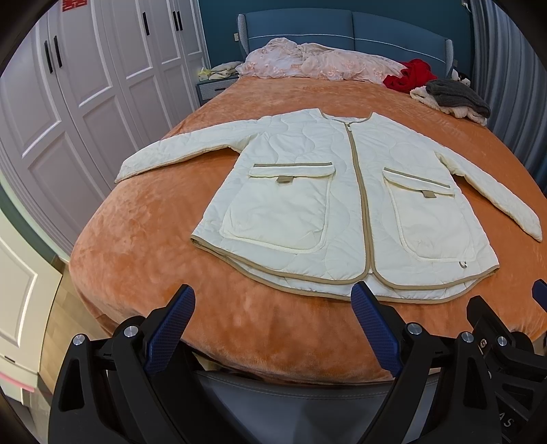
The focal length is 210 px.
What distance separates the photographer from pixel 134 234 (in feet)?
1.092

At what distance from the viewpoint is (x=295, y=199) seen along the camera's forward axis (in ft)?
1.074

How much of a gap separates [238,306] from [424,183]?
0.392 meters

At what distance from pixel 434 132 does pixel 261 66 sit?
3.838 feet

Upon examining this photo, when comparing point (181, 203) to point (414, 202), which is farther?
point (181, 203)

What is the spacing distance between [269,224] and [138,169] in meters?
0.426

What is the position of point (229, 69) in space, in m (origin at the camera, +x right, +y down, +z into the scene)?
(-0.383, -1.357, 1.401)

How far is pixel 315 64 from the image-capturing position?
1.046 m

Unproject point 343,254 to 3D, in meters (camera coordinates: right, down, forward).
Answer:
(0.088, 0.032, 0.259)

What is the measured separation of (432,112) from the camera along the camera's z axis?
0.717 meters

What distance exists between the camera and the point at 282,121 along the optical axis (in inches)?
20.97

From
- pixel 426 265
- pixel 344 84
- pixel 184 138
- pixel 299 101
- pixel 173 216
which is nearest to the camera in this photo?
pixel 426 265

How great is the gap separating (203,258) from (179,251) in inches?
1.77

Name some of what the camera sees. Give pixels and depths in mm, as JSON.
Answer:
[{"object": "orange bedspread", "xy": [143, 259], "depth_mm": 295}]

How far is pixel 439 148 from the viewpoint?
40.4 cm

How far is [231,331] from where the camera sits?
231 millimetres

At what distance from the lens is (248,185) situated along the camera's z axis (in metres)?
0.368

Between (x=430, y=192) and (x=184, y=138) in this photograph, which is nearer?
(x=430, y=192)
